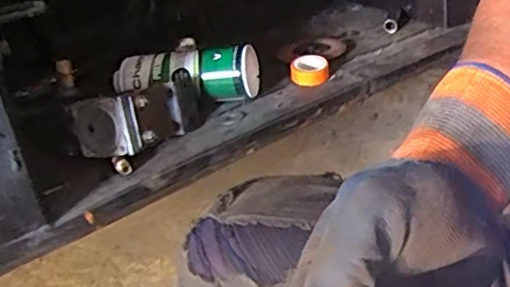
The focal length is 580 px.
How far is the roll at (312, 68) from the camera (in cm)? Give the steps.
Edges: (289, 70), (330, 70)
True size ≈ 5.4 cm
Apparent size = 330 - 289 = 41 px
Distance from the camera = focal length * true size / apparent size = 580 * 5.4 / 41 = 76.4 cm
